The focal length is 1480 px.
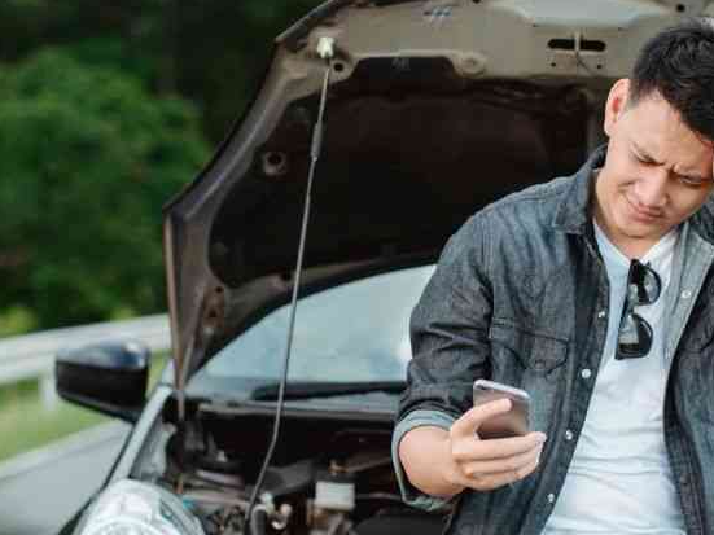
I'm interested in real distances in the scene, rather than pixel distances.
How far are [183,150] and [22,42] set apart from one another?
583 inches

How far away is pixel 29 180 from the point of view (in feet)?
72.1

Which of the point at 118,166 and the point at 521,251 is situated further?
the point at 118,166

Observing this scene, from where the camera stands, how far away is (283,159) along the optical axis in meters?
3.63

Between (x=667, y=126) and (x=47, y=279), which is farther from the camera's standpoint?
(x=47, y=279)

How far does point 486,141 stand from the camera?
12.3 ft

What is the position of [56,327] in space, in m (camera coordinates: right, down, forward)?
(-4.25, 0.85, 21.56)

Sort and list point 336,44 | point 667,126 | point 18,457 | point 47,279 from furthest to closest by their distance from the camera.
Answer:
point 47,279
point 18,457
point 336,44
point 667,126

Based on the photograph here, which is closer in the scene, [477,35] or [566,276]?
[566,276]

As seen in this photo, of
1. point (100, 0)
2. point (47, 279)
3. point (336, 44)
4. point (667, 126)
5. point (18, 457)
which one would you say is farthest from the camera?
point (100, 0)

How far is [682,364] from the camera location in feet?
7.78

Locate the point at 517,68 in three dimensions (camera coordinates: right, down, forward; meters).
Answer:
(0.37, -0.46, 3.38)

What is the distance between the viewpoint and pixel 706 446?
2.34 metres

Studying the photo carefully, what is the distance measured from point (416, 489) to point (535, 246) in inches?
17.0

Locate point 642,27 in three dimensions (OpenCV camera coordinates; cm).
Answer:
(63, -53, 322)

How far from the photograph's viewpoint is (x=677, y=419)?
2.35 meters

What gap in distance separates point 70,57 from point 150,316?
10.9 m

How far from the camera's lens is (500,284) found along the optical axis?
7.81 feet

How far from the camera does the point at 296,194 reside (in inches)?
149

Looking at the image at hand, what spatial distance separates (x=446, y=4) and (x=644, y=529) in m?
1.36

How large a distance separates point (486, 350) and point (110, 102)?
2305cm

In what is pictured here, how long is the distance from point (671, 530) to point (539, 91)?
143cm

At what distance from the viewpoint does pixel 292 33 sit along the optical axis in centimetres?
322
